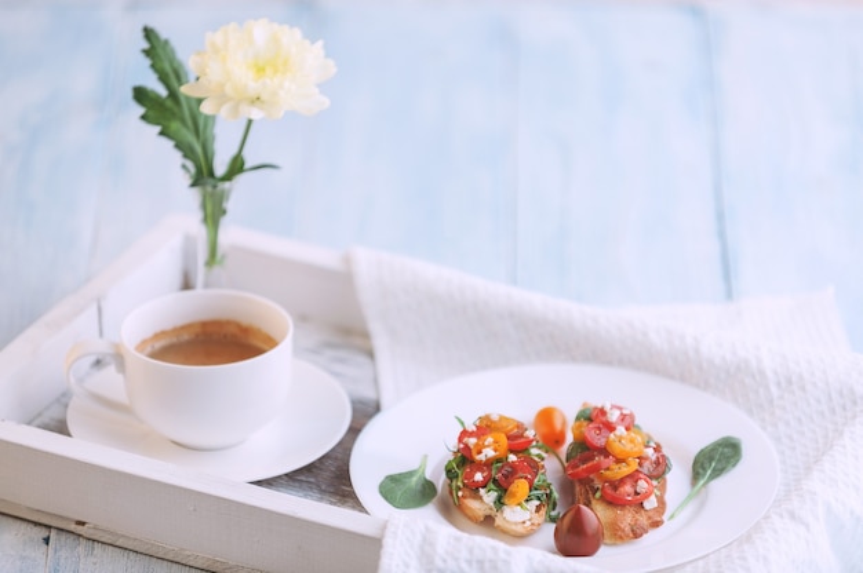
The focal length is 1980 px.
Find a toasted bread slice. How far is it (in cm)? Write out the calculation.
Pixel: (622, 514)
Endpoints: (575, 500), (663, 522)
Apparent size = sqrt((663 - 575)^2 + (522 - 500)^2) = 91 px
True size: about 4.7 cm
Depth = focal length * true size / apparent size = 1980 * 4.7 / 91 = 102.3 cm
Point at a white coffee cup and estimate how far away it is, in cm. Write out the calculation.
Pixel: (196, 386)
Endpoints: (66, 372), (290, 367)
Apparent size = sqrt((290 - 66)^2 + (372 - 367)^2) = 224 px
True size: about 12.0 cm
Depth = focal length * true size / apparent size = 1980 * 12.0 / 224 = 106.1 cm
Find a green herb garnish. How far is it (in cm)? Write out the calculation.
Pixel: (712, 466)
Endpoints: (669, 519), (736, 438)
Apparent size = sqrt((736 - 669)^2 + (519 - 438)^2) = 105 px
True size: about 5.7 cm
Depth = focal length * true size / apparent size = 1980 * 5.7 / 105 = 107.5 cm
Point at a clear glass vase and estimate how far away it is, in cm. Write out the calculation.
Pixel: (211, 232)
Endpoints: (210, 287), (214, 181)
Apparent size = sqrt((214 - 210)^2 + (287 - 181)^2) = 106 px
True size: about 6.3 cm
Depth = focal length * true size / apparent size = 1980 * 6.3 / 106 = 117.7 cm
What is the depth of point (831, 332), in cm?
125.6
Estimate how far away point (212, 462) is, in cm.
107.8
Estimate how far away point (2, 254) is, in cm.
139.5
